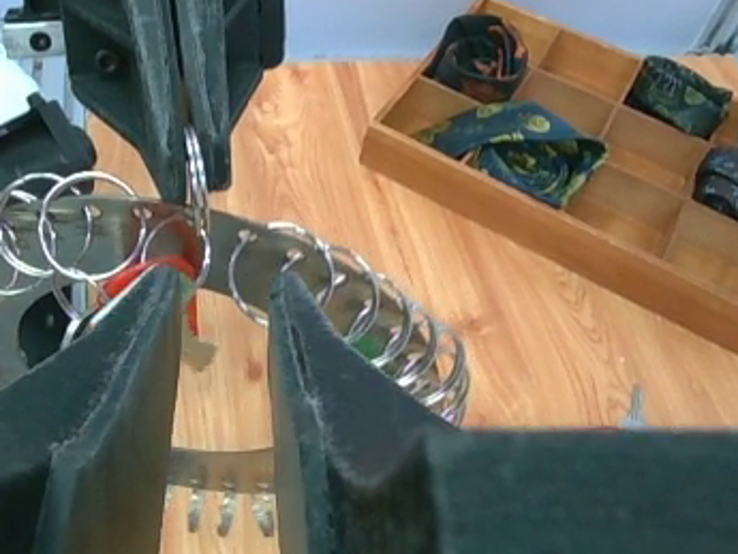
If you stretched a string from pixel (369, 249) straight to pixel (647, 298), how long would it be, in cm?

~22.3 centimetres

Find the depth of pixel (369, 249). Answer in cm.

~68.8 centimetres

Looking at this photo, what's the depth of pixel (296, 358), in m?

~0.105 metres

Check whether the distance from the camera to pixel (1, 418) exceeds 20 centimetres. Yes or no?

no

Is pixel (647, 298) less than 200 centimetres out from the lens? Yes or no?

yes

